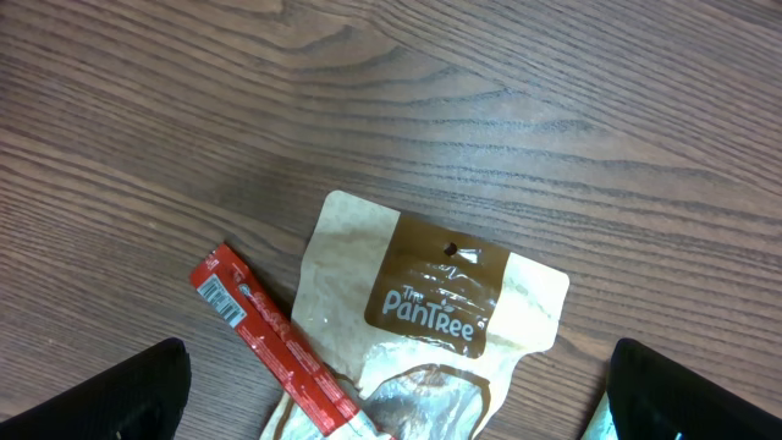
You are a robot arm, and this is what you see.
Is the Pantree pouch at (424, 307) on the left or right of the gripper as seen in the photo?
right
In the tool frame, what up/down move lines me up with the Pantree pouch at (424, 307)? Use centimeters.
down by 6.7
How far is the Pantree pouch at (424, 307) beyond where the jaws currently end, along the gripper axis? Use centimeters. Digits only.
10.6
